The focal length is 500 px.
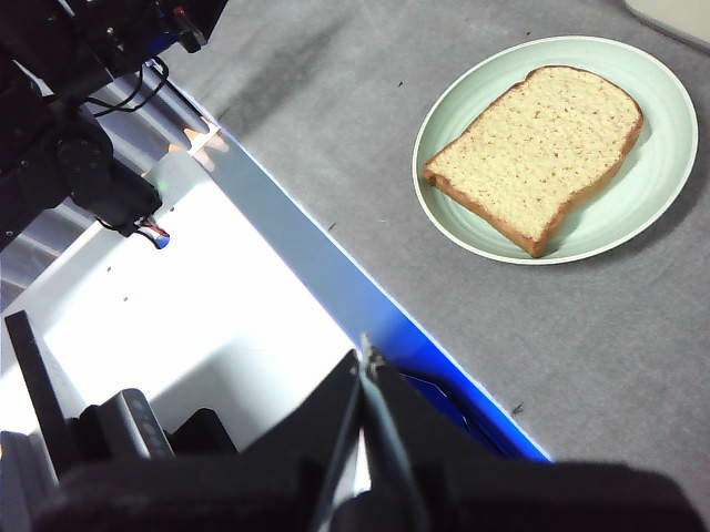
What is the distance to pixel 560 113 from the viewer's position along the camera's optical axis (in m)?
0.380

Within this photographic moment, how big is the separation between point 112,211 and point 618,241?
0.438m

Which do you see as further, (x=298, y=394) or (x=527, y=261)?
(x=298, y=394)

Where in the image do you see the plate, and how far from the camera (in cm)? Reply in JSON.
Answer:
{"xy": [655, 187], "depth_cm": 34.8}

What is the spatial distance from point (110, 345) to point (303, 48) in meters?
0.372

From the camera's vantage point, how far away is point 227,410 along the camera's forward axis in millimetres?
414

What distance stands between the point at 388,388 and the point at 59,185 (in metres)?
0.407

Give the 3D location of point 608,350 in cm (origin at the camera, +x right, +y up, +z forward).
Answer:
(15.8, -5.6, 32.6)

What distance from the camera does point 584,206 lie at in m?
0.363

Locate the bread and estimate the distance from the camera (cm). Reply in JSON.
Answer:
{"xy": [538, 150], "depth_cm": 37.4}

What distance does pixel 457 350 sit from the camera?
0.364m

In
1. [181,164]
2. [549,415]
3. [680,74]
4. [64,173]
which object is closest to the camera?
[549,415]

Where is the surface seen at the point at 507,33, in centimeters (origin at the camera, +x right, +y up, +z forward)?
(13.1, 21.1, 45.9)

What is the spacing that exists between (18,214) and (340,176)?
265 mm

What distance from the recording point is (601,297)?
0.340 m

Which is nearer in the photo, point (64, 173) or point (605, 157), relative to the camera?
point (605, 157)

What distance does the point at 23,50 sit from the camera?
33.1cm

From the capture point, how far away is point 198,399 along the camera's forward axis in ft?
1.405

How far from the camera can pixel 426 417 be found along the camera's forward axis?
0.304 feet
